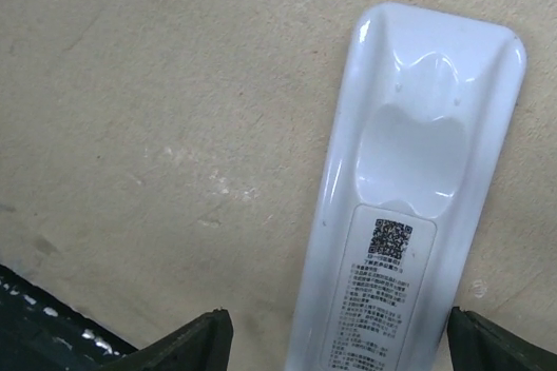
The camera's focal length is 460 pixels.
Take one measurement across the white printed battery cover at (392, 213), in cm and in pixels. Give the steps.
True span ≈ 4.8 cm
Edge pixels: (319, 194), (473, 235)
Apparent span = √((473 − 319)² + (235 − 194)²) = 159 px
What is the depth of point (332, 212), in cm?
13.7
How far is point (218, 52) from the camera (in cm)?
14.7
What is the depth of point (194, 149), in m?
0.157
